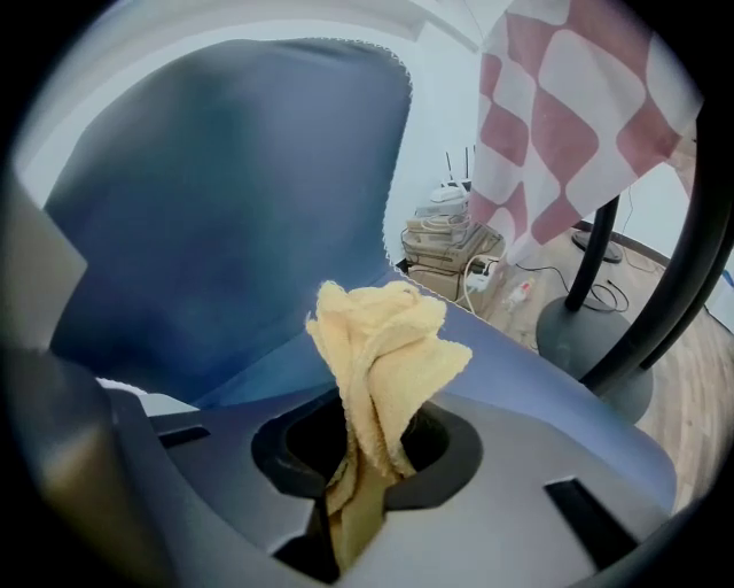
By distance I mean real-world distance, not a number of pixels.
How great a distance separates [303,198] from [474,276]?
0.662 m

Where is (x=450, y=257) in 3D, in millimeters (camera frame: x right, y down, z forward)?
(328, -142, 669)

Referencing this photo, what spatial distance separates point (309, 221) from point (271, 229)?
34 millimetres

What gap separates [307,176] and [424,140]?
1009 mm

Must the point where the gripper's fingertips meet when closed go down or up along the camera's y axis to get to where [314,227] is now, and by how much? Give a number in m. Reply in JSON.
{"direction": "up", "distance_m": 0.112}

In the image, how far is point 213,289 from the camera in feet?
0.391

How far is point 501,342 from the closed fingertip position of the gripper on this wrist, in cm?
12.1

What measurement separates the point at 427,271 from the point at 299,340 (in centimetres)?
68.4

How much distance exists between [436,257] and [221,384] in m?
0.775

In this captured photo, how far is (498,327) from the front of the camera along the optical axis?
0.581m

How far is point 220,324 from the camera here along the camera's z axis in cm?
13.5

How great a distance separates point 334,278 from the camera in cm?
18.7

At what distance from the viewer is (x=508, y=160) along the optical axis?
17.7 cm

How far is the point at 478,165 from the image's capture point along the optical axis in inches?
8.60

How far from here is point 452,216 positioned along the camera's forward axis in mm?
636

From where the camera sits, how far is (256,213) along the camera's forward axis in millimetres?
114

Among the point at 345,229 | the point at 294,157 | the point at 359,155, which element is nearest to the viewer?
the point at 294,157

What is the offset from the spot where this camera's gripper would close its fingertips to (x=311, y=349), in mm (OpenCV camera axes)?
(-54, 6, 62)

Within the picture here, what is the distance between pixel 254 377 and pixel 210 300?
0.095 m

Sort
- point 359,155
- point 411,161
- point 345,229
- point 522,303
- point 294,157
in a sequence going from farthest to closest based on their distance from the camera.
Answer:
point 411,161
point 522,303
point 345,229
point 359,155
point 294,157

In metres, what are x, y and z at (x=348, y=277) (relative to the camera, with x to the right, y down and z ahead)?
(-0.026, -0.017, 0.196)

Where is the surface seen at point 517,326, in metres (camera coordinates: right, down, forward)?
(0.573, 0.134, 0.547)

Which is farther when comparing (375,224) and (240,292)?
(375,224)

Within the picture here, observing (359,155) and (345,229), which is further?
(345,229)

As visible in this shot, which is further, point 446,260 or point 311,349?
point 446,260

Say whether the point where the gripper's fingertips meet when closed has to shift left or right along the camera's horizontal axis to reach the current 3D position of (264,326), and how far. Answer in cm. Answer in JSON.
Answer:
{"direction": "left", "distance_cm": 10.5}

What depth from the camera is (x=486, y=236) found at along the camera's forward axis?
79.0cm
